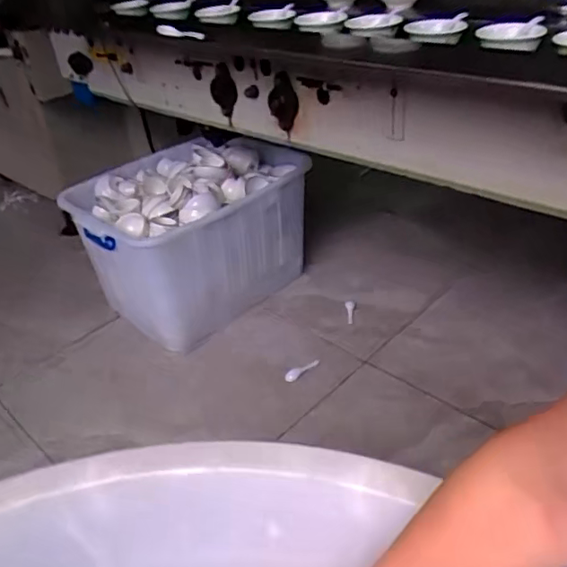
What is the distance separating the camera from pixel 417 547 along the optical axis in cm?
37.3

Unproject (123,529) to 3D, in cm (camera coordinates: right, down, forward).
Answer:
(-14.3, 22.0, 50.1)

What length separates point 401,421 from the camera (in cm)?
140.6

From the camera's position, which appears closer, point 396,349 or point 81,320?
point 396,349

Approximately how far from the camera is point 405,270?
184.7 cm

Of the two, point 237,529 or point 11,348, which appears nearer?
point 237,529

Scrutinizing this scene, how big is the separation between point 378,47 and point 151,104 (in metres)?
0.746

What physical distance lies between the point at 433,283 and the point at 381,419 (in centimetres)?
54.8

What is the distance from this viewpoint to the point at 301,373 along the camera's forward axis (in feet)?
5.158

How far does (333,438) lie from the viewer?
1404mm

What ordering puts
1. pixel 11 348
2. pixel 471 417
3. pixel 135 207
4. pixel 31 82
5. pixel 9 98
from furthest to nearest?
pixel 9 98
pixel 31 82
pixel 11 348
pixel 135 207
pixel 471 417

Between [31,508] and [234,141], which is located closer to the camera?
[31,508]

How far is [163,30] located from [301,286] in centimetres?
93.3

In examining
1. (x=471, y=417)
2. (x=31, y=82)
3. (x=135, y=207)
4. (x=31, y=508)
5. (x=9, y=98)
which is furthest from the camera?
(x=9, y=98)

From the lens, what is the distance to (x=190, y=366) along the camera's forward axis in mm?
1607

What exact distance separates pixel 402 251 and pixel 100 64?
111.1 cm

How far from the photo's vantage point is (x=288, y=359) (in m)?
1.608

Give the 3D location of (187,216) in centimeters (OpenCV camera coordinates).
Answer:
(-25.2, -17.5, 146.6)

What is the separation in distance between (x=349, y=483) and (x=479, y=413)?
42.75 inches

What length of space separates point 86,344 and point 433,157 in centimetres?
121.4

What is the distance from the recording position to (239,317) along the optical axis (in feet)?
5.813

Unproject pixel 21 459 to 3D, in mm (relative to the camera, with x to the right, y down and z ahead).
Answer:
(-657, 443, 1408)

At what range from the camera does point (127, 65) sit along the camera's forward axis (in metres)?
1.503
